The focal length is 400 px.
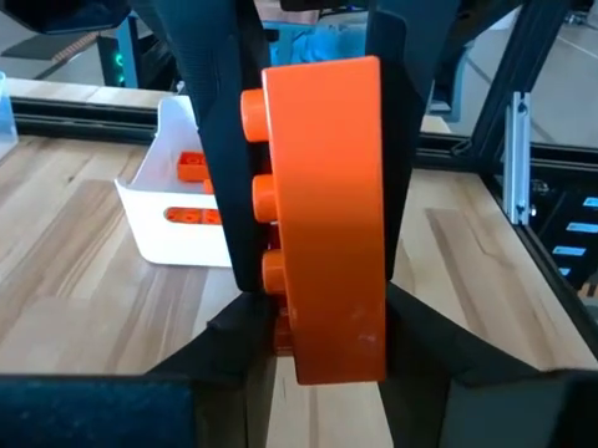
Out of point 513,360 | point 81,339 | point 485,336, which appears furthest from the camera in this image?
point 485,336

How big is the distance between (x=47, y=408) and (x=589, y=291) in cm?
196.4

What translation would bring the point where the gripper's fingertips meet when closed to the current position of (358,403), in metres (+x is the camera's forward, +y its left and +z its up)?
(0.164, -0.033, -0.102)

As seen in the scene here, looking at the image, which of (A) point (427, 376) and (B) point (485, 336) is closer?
(A) point (427, 376)

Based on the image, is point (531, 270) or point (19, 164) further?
point (19, 164)

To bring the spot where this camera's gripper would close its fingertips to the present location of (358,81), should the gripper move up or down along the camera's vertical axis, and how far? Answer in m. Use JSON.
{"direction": "up", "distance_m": 0.045}

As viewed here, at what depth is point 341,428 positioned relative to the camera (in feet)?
0.851

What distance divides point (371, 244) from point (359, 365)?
28 mm

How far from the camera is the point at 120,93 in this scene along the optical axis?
25.40 inches

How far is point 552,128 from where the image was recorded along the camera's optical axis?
263.4cm

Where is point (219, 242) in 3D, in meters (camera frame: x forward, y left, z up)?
(0.340, 0.067, -0.015)

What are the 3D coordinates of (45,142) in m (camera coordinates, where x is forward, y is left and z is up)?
(0.507, 0.326, 0.105)

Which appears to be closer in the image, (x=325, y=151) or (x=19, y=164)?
(x=325, y=151)

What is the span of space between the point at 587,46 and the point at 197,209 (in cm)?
516.2

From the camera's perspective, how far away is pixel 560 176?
0.543 m

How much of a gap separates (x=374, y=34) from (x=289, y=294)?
57 mm

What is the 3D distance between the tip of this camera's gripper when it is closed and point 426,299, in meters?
0.272

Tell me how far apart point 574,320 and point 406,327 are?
1.174ft

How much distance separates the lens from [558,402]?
41 mm

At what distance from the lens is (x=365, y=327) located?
0.278 ft

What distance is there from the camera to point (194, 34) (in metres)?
0.088

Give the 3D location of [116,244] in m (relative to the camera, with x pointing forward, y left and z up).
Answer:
(0.373, 0.171, -0.019)

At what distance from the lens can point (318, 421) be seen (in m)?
0.261

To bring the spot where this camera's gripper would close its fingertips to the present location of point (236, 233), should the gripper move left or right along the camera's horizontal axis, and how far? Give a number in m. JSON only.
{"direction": "left", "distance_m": 0.022}

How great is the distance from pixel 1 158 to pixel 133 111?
171mm

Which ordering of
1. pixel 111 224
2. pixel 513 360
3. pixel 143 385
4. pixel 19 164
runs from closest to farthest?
pixel 143 385, pixel 513 360, pixel 111 224, pixel 19 164

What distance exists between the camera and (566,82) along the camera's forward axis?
10.970 ft
